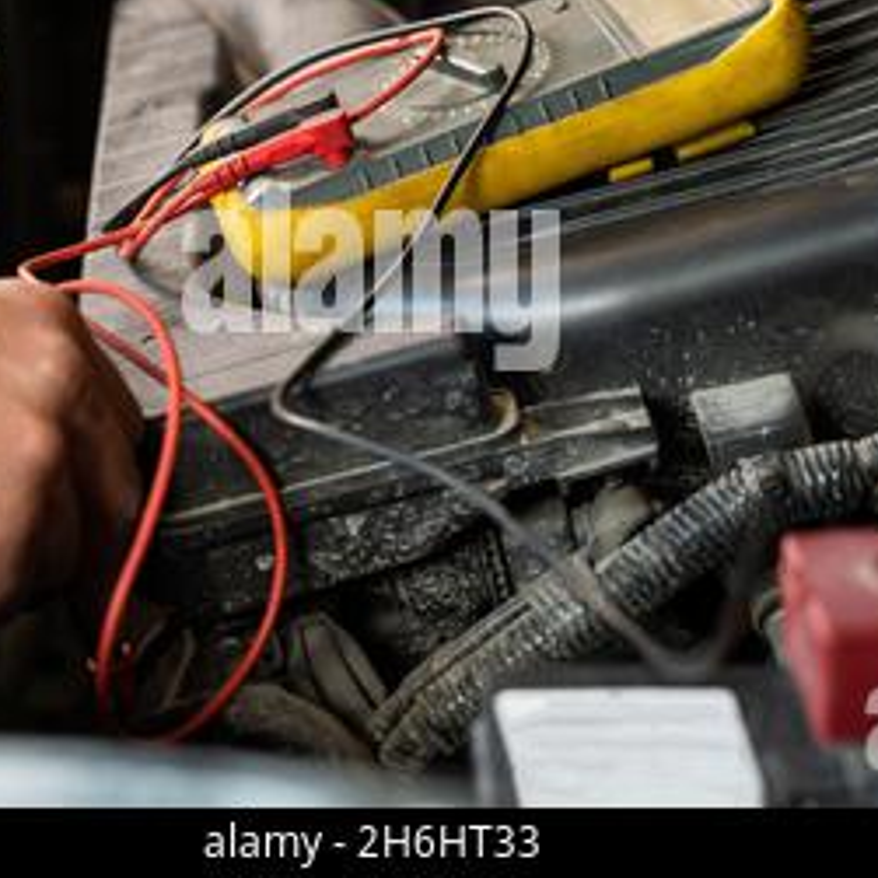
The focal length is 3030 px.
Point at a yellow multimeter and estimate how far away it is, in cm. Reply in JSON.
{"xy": [557, 113], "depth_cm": 87.0}
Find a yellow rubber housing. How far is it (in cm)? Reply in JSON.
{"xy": [543, 148], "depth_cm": 87.2}
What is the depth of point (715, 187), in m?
0.870
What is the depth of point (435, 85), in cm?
89.3
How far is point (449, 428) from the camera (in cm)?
82.5
